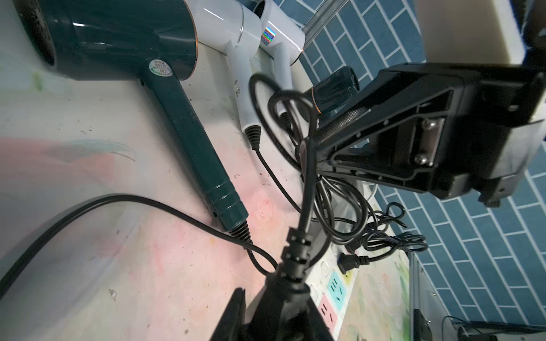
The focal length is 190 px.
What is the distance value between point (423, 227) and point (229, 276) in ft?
2.17

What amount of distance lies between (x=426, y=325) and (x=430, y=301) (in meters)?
0.14

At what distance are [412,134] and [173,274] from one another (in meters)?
0.20

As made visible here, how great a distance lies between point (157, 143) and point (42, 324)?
0.457 ft

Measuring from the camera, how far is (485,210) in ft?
1.65

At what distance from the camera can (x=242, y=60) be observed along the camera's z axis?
0.911ft

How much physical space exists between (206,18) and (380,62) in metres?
0.48

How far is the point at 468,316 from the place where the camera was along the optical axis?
610 mm

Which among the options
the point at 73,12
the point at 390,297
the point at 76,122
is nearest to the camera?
the point at 73,12

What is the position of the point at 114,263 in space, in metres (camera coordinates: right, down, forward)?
(-0.112, 0.056, 0.139)

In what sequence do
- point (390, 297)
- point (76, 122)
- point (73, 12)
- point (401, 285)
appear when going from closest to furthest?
point (73, 12) → point (76, 122) → point (390, 297) → point (401, 285)

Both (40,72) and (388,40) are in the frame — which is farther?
(388,40)

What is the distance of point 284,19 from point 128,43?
12.53 inches

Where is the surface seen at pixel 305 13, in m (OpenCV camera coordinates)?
(0.100, -0.412, 0.499)

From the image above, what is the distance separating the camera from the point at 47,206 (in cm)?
12.7

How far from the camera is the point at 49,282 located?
117mm

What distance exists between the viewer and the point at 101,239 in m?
0.14

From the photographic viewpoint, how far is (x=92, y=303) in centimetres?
12.5

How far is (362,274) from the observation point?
37.4 cm

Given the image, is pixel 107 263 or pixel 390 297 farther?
pixel 390 297

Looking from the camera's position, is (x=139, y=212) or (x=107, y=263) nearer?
(x=107, y=263)

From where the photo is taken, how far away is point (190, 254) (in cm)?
17.6

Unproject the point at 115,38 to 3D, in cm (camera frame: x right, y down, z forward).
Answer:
(-11.5, -10.2, 14.6)
